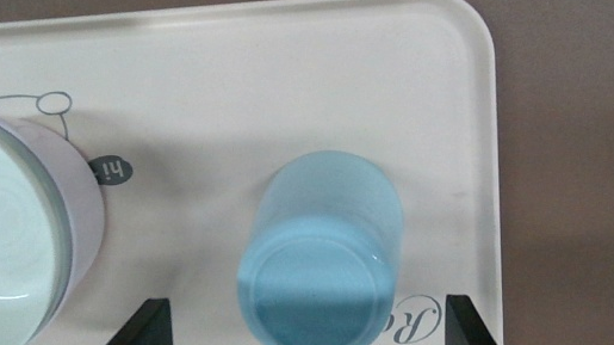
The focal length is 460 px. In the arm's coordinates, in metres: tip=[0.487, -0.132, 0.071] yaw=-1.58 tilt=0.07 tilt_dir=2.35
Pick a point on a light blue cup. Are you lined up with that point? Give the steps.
Light blue cup: pixel (318, 268)
Going straight down, the gripper lands at: (310, 305)
Error right in the image ≈ 0.004 m
Error up in the image ≈ 0.018 m
Image right, in the arm's axes = (cos(yaw), sin(yaw)) = (cos(-1.58), sin(-1.58)) = (-0.009, -1.000)
Image up, in the arm's axes = (-sin(yaw), cos(yaw)) = (1.000, -0.009)
Move = error right × image right + error up × image up = 0.004 × (-0.009, -1.000) + 0.018 × (1.000, -0.009) = (0.018, -0.004) m
New position = tip + move = (0.487, -0.132) + (0.018, -0.004) = (0.505, -0.136) m
Length of the move = √(0.018² + (-0.004)²) = 0.018 m
Lined up (within 0.02 m)? 0.018 < 0.02, so yes
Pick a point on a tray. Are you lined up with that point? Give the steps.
Tray: pixel (186, 104)
Going straight down, the gripper lands at: (310, 305)
Error right in the image ≈ -0.071 m
Error up in the image ≈ 0.066 m
Image right, in the arm's axes = (cos(yaw), sin(yaw)) = (cos(-1.58), sin(-1.58)) = (-0.009, -1.000)
Image up, in the arm's axes = (-sin(yaw), cos(yaw)) = (1.000, -0.009)
Move = error right × image right + error up × image up = -0.071 × (-0.009, -1.000) + 0.066 × (1.000, -0.009) = (0.067, 0.070) m
New position = tip + move = (0.487, -0.132) + (0.067, 0.070) = (0.554, -0.062) m
Length of the move = √(0.067² + 0.070²) = 0.097 m
Lined up (within 0.02 m)? 0.097 ≥ 0.02, so no
